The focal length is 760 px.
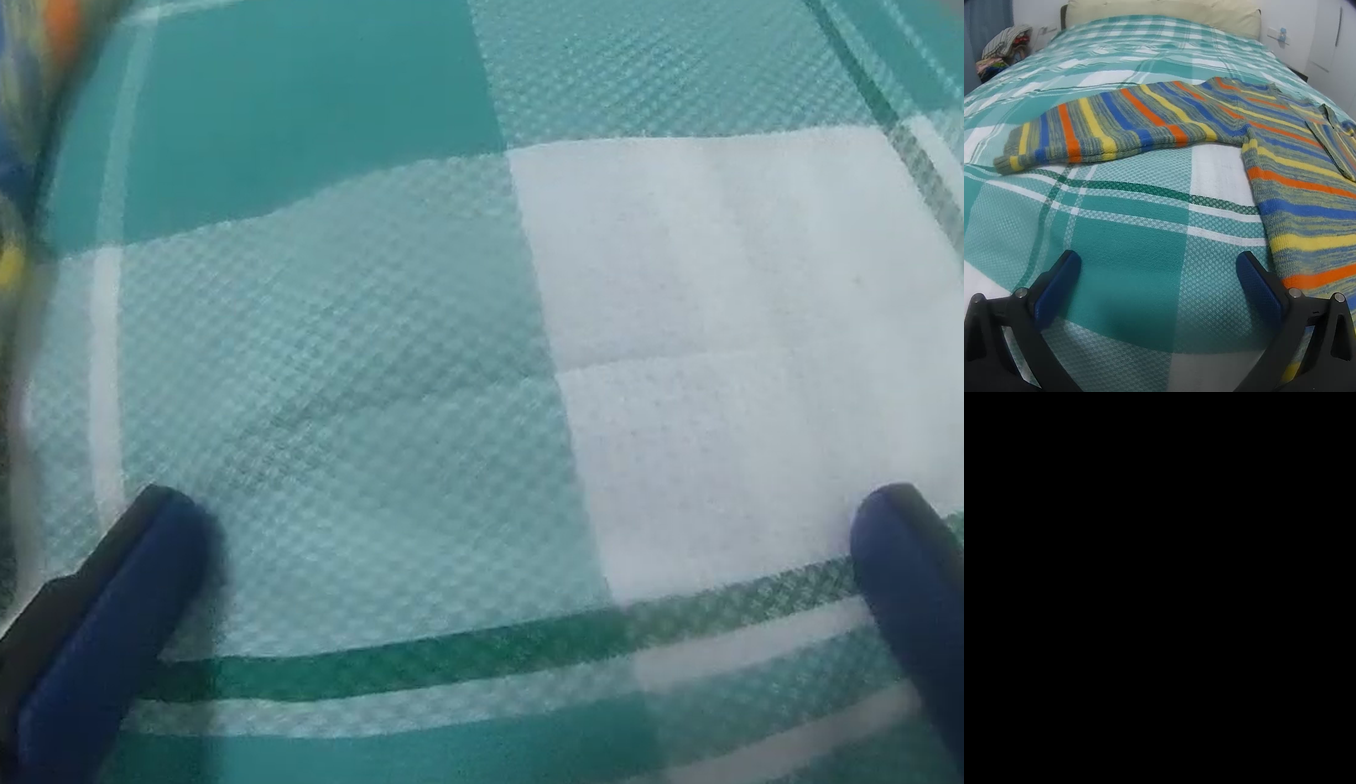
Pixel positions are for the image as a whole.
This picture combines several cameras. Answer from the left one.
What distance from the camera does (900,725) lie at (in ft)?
0.267

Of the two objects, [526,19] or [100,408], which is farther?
[526,19]

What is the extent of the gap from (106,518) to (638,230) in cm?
9.4

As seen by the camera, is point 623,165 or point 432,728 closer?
point 432,728

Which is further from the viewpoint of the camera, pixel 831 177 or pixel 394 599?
pixel 831 177

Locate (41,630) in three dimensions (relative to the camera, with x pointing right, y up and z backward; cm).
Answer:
(-5.0, -2.9, -7.3)

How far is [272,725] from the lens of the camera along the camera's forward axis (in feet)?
0.289

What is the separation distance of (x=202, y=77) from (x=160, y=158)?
2.5 centimetres

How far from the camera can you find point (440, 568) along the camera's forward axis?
96 millimetres

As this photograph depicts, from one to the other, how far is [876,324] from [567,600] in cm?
6.4

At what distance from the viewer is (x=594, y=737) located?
0.084 m

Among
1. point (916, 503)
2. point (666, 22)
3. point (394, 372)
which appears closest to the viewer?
point (916, 503)

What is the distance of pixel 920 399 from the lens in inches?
3.96

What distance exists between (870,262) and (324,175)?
0.096 m

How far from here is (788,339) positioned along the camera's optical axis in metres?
0.107

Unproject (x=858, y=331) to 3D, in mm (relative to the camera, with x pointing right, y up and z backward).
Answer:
(58, 8, -107)

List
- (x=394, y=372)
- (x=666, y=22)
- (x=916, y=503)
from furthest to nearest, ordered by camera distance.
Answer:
1. (x=666, y=22)
2. (x=394, y=372)
3. (x=916, y=503)

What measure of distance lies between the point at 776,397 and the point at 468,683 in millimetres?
58

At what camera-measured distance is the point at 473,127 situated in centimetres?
13.2

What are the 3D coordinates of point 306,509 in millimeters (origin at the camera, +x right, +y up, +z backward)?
(-24, -16, -101)

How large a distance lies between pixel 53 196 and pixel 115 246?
1.08 inches

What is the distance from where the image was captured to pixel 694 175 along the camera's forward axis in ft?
0.403

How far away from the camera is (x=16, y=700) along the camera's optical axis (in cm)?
6.3
